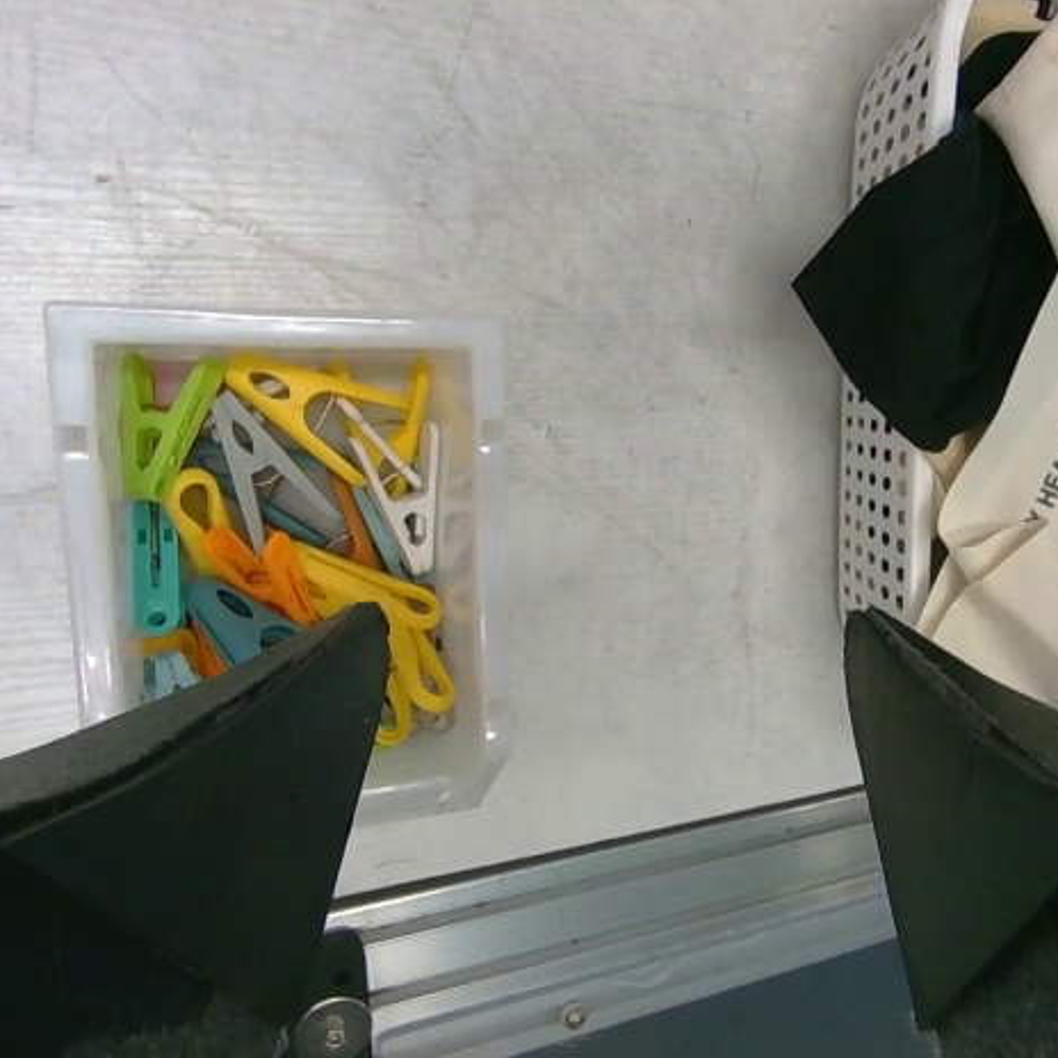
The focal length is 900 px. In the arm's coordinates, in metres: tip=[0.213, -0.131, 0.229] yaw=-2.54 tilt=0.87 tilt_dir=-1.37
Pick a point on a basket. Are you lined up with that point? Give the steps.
Basket: at (906, 110)
Spot straight below the gripper: (421, 515)
Error right in the image ≈ 0.181 m
Error up in the image ≈ 0.155 m
Image right, in the arm's axes = (cos(yaw), sin(yaw)) = (cos(-2.54), sin(-2.54)) = (-0.824, -0.566)
Image up, in the arm's axes = (-sin(yaw), cos(yaw)) = (0.566, -0.824)
Move = error right × image right + error up × image up = 0.181 × (-0.824, -0.566) + 0.155 × (0.566, -0.824) = (-0.061, -0.230) m
Target = tip + move = (0.213, -0.131) + (-0.061, -0.230) = (0.152, -0.361) m
Distance to move = √((-0.061)² + (-0.230)²) = 0.238 m
Lined up (within 0.02 m)? 0.238 ≥ 0.02, so no
